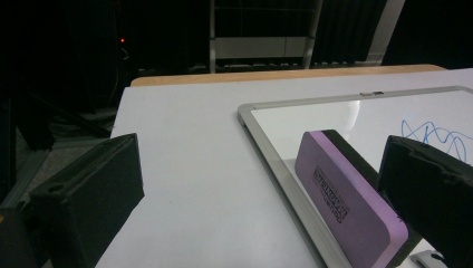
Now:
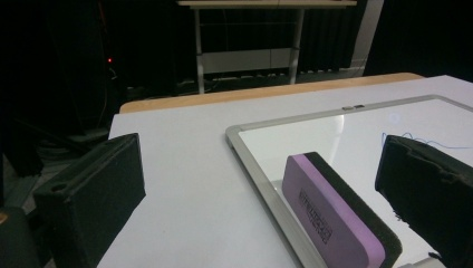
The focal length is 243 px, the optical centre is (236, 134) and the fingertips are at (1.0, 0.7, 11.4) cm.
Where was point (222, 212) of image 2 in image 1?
[231, 187]
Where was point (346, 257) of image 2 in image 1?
[363, 236]
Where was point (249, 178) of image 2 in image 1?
[260, 155]
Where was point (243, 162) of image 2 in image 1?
[255, 139]
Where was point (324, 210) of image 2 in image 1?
[341, 187]
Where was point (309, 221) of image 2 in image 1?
[323, 200]
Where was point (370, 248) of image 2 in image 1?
[393, 226]
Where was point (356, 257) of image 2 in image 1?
[375, 236]
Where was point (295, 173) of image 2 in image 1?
[311, 150]
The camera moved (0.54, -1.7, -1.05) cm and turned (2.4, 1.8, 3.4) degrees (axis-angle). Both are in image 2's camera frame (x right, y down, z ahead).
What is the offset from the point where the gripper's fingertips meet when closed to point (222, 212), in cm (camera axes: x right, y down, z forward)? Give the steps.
Same point in image 1: (231, 187)
Lens distortion: small
Without the rotation = (231, 187) rotated by (-2.4, -1.8, -3.4) degrees = (227, 198)
Parallax in y = 198 - 212 = -14 px
Pixels from centre = 198 - 134 = 64 px
Depth = (focal length * move down - pixels from centre * move ahead) / parallax = (243 * (-1.7) - 64 * (-1.05)) / (-14) = (-413.1 - (-67.2)) / (-14) = -345.9 / (-14) = 24.7 cm
Right of the camera = (x - centre x) * depth / focal length = (222 - 236) * 24.7 / 243 = -1.4 cm
Down from the camera = (y - centre y) * depth / focal length = (212 - 134) * 24.7 / 243 = 7.9 cm
Offset = (right, down, depth) - fingertips = (-1.4, 7.9, 24.7) - (1.0, 0.7, 11.4) = (-2.4, 7.2, 13.3) cm
Between the fingers? no
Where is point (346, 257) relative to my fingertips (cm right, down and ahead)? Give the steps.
Same point in image 1: (363, 236)
Lens distortion: small
Without the rotation = (363, 236) rotated by (-2.4, -1.8, -3.4) degrees = (362, 239)
Parallax in y = 239 - 257 = -18 px
Pixels from centre = 239 - 134 = 105 px
Depth = (focal length * move down - pixels from centre * move ahead) / parallax = (243 * (-1.7) - 105 * (-1.05)) / (-18) = (-413.1 - (-110.25)) / (-18) = -302.85 / (-18) = 16.8 cm
Right of the camera = (x - centre x) * depth / focal length = (346 - 236) * 16.8 / 243 = 7.6 cm
Down from the camera = (y - centre y) * depth / focal length = (257 - 134) * 16.8 / 243 = 8.5 cm
Offset = (right, down, depth) - fingertips = (7.6, 8.5, 16.8) - (1.0, 0.7, 11.4) = (6.6, 7.8, 5.4) cm
Between the fingers? no
